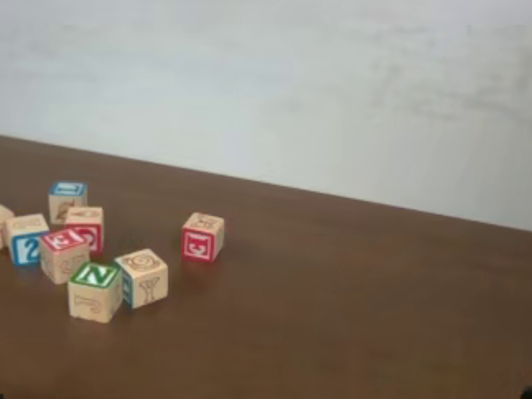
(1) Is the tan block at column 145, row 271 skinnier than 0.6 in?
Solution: No.
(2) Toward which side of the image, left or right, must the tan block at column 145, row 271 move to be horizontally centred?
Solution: Right.
